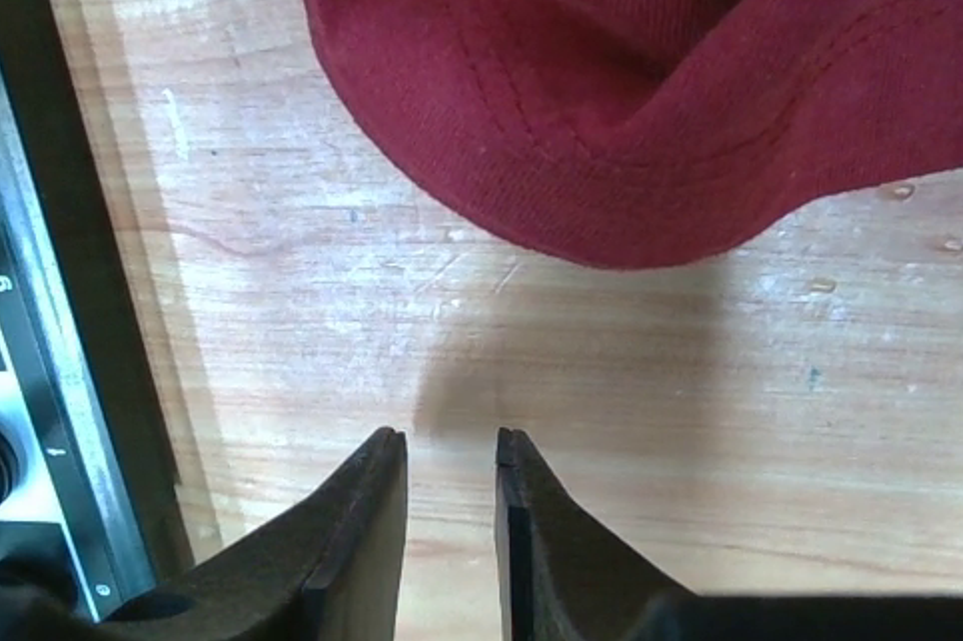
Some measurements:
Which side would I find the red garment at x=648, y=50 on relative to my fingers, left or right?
right

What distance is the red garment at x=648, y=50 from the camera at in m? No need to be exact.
0.09 metres

